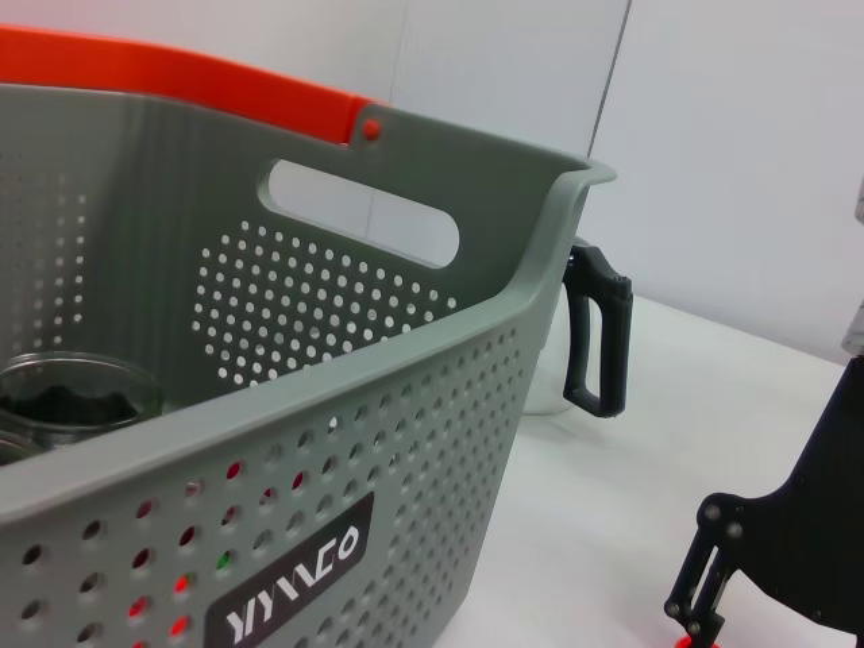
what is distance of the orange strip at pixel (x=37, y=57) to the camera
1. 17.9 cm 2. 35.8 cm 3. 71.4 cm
2.
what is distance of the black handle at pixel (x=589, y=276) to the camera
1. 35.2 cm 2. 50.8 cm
2.
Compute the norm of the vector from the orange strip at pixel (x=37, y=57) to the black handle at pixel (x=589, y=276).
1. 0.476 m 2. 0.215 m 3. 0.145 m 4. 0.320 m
4.
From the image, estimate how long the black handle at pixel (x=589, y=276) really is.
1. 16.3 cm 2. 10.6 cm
2.
